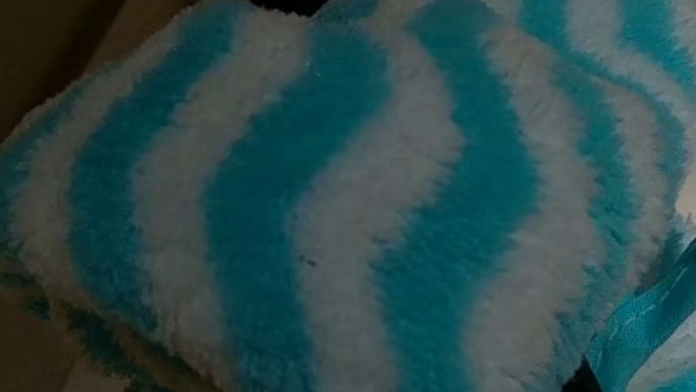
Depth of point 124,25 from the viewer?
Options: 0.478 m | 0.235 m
0.478 m
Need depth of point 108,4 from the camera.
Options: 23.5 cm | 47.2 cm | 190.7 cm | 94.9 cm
47.2 cm
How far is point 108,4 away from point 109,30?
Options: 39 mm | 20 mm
20 mm
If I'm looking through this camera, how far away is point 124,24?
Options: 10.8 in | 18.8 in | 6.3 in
18.8 in
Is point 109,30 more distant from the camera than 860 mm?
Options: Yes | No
No
